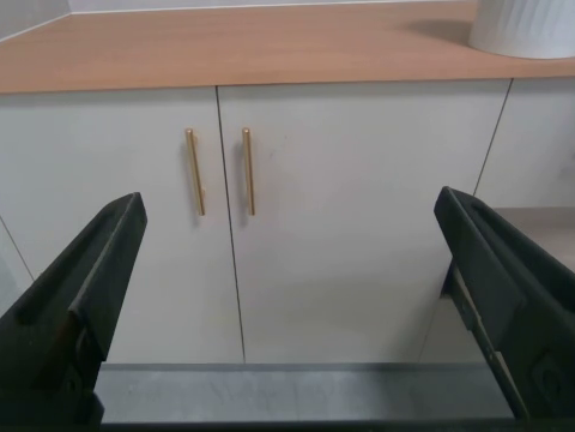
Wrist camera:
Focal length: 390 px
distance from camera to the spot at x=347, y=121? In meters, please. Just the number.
0.57
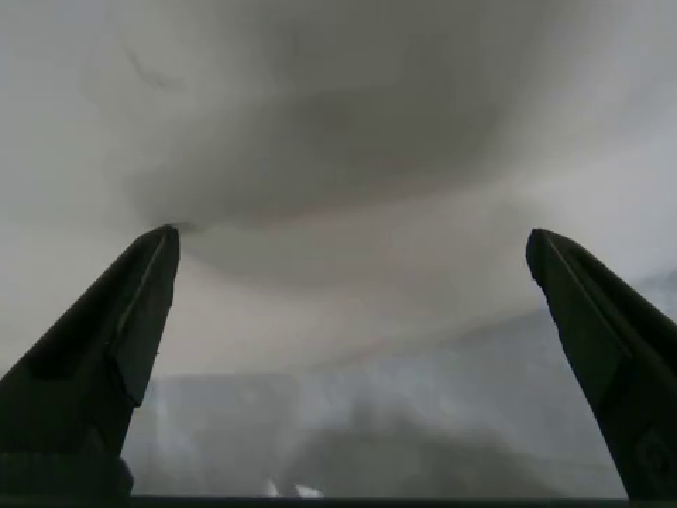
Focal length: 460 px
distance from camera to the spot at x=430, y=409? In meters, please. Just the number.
0.67
